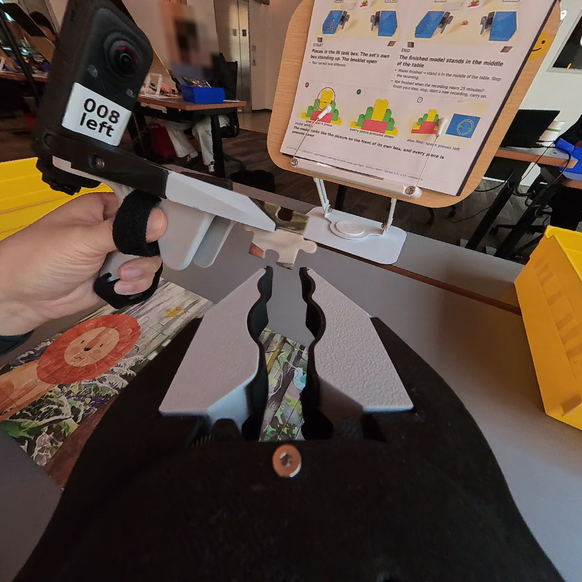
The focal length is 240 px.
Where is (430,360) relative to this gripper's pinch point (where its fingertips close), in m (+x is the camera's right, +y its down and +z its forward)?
(0.172, 0.099, 0.146)

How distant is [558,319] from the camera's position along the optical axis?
0.931 ft

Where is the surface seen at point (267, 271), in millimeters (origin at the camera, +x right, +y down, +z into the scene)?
(-12, -10, 127)

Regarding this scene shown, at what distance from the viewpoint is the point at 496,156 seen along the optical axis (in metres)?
1.19

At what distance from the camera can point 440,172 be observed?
1.096 ft

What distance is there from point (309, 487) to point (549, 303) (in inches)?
16.52

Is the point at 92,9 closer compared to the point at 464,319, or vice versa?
the point at 92,9

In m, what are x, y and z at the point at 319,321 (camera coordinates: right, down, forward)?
(0.011, 0.012, 0.095)

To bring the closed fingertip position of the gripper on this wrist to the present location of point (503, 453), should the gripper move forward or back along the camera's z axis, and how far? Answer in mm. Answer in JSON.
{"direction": "forward", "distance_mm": 76}

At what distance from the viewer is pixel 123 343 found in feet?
0.94

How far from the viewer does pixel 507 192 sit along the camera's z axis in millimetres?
1454

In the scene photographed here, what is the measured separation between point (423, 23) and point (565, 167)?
4.376 ft

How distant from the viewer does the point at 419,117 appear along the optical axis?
33.3 centimetres

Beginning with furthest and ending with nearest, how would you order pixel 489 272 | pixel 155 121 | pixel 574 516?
1. pixel 155 121
2. pixel 489 272
3. pixel 574 516

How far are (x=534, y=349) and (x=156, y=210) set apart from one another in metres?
0.44

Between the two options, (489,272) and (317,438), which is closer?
(317,438)

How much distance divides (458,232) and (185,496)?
2.63 meters

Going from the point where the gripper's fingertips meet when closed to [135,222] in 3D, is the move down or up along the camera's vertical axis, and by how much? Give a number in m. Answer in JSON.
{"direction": "up", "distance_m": 0.028}

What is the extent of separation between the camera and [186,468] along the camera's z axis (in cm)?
4.9

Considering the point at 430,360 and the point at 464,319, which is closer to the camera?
the point at 430,360

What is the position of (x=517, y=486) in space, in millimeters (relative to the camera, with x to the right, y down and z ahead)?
(195, 168, 210)

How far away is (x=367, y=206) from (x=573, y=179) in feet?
4.83

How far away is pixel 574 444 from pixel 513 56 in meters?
0.42

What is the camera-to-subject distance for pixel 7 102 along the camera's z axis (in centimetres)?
353.8

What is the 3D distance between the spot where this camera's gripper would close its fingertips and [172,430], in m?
0.11

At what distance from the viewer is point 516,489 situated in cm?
20.8

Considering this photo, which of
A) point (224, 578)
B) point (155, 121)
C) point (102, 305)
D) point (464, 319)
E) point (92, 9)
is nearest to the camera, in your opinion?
point (224, 578)
